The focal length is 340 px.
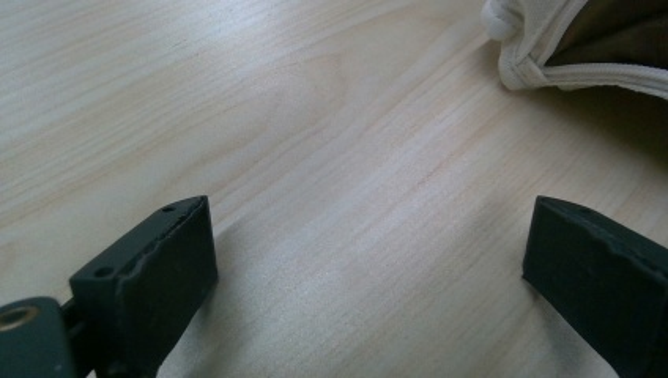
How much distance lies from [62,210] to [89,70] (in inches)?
2.52

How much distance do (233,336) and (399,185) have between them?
0.068m

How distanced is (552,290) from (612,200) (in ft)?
0.185

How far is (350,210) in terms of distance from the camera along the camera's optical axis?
111 mm

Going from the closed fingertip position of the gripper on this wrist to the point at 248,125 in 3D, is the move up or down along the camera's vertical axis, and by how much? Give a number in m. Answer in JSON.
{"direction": "up", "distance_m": 0.031}

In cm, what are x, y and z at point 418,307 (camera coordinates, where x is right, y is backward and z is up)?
(2.4, -9.7, -3.4)

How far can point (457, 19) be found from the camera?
6.03 inches

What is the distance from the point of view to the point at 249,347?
0.302 ft

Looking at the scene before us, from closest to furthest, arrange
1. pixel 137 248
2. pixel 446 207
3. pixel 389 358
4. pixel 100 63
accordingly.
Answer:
pixel 137 248
pixel 389 358
pixel 446 207
pixel 100 63

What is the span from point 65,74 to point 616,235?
0.614 ft

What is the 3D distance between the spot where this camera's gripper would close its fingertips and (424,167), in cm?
2.7

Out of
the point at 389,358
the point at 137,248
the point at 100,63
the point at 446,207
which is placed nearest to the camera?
the point at 137,248

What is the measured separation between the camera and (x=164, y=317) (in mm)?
67

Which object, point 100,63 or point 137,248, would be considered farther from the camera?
point 100,63

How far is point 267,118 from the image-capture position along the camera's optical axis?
0.418ft

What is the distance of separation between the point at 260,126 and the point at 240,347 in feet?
0.243

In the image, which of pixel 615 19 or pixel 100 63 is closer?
pixel 615 19

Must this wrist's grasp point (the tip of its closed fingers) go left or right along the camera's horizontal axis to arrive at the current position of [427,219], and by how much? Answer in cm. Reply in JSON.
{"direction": "right", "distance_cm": 2.0}

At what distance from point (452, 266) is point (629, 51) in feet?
0.252

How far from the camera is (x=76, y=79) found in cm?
13.7

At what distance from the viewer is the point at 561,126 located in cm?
12.6

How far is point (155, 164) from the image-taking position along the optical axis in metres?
0.118

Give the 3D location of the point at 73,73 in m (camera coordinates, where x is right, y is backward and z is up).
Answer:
(-0.106, -0.138, 0.047)

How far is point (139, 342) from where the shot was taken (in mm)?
60

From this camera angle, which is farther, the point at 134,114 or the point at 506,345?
the point at 134,114

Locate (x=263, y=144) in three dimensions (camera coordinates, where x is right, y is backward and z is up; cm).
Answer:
(-2.5, -12.2, 1.6)

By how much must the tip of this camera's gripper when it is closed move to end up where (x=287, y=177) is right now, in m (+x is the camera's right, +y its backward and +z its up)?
(-0.025, -0.003, 0.012)
